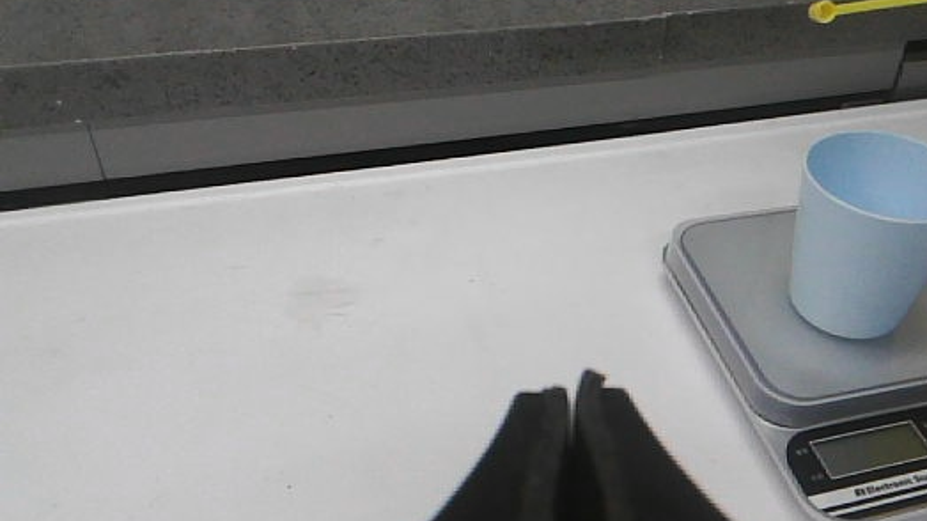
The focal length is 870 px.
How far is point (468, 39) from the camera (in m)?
0.563
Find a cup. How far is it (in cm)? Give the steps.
Pixel: (844, 284)
Edges: (861, 336), (895, 135)
Size in pixels = √((895 - 861)² + (336 - 135)²) = 204 px
Physical size ≈ 10.0 cm
Depth = focal length × physical size / size in pixels = 870 × 10.0 / 204 = 42.6 cm
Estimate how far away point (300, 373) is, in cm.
45.0
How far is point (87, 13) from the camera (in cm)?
55.3
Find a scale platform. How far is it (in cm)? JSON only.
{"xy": [919, 419], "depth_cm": 41.6}
